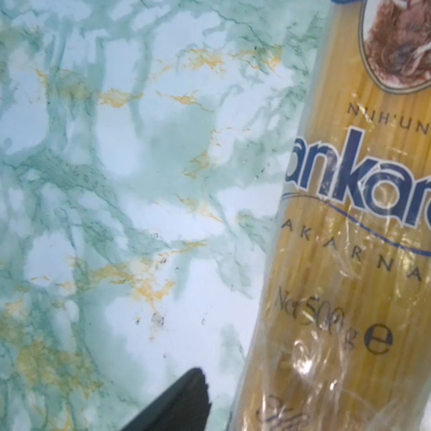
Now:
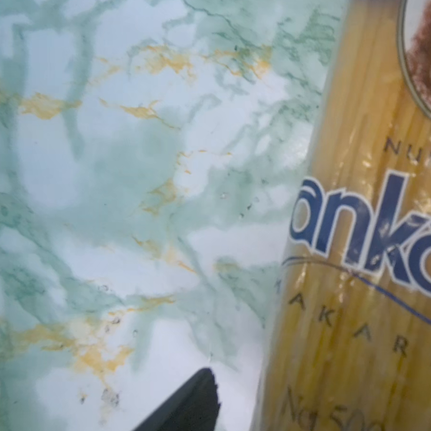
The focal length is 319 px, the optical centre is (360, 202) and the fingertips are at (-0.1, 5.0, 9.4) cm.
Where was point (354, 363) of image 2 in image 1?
[325, 266]
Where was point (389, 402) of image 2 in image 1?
[349, 295]
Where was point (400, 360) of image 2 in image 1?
[356, 263]
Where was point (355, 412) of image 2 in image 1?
[324, 301]
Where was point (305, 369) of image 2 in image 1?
[292, 272]
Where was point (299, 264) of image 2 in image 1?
[289, 198]
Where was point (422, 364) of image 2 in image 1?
[371, 266]
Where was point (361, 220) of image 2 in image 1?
[331, 163]
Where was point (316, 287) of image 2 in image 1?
[300, 213]
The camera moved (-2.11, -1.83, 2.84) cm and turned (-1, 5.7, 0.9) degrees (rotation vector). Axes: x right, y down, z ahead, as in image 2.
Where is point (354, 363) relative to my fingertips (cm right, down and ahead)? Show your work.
Same point in image 1: (325, 266)
Lens distortion: small
With the camera's turn undone = (325, 266) rotated by (1, -5.7, -0.9) degrees = (294, 262)
Parallax in y = 262 - 363 = -101 px
Pixels from centre = 262 - 202 = 60 px
Depth = (focal length * move down - pixels from centre * move ahead) / parallax = (319 * (-1.83) - 60 * 2.84) / (-101) = (-583.77 - 170.4) / (-101) = -754.17 / (-101) = 7.5 cm
Right of the camera ~ -0.1 cm
Down from the camera ~ 3.6 cm
From the fingertips = (right, down, depth) - fingertips = (-0.1, 3.6, 7.5) - (-0.1, 5.0, 9.4) = (0.0, -1.4, -1.9) cm
Between the fingers? no
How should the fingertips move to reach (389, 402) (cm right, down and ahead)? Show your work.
Same point in image 1: (349, 295)
Lens distortion: small
With the camera's turn undone = (349, 295) rotated by (1, -5.7, -0.9) degrees = (319, 290)
Parallax in y = 290 - 402 = -112 px
Pixels from centre = 290 - 202 = 88 px
Depth = (focal length * move down - pixels from centre * move ahead) / parallax = (319 * (-1.83) - 88 * 2.84) / (-112) = (-583.77 - 249.92) / (-112) = -833.69 / (-112) = 7.4 cm
Right of the camera ~ 0.7 cm
Down from the camera ~ 4.4 cm
From the fingertips = (right, down, depth) - fingertips = (0.7, 4.4, 7.4) - (-0.1, 5.0, 9.4) = (0.8, -0.6, -2.0) cm
Between the fingers? maybe
